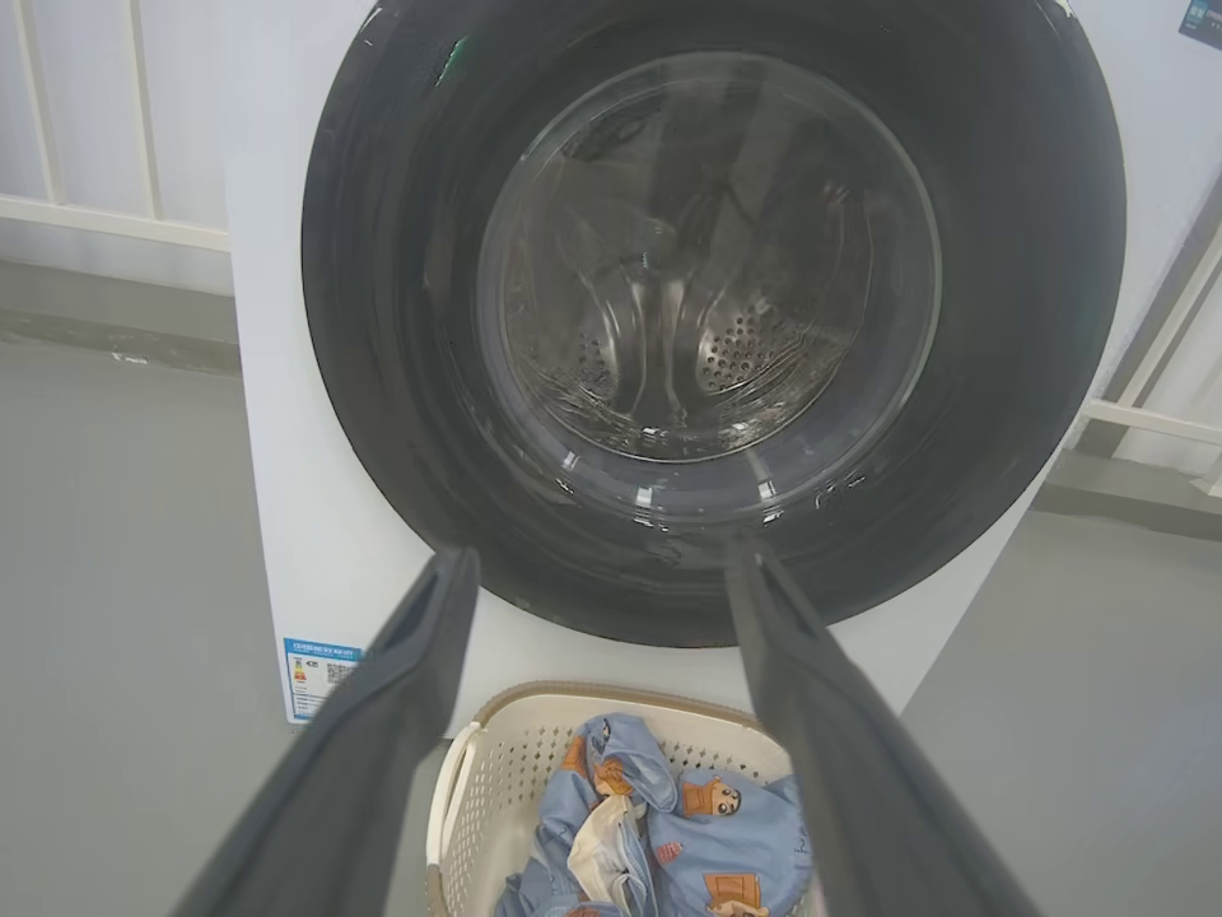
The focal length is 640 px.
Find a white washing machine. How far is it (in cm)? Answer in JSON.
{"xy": [316, 536], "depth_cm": 47.3}
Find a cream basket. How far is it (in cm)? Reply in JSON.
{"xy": [498, 776], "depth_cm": 52.3}
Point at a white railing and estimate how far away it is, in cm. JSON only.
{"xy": [40, 213], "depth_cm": 105.9}
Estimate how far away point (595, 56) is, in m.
0.328
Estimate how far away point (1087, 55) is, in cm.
30.2
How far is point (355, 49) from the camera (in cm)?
30.8
